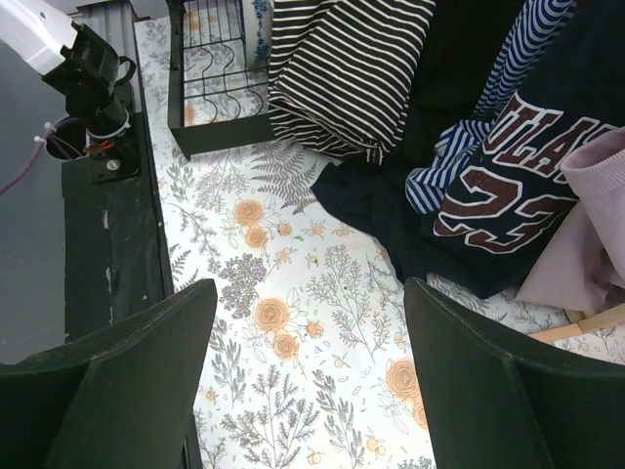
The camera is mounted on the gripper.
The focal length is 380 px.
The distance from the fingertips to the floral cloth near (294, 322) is 320 millimeters.
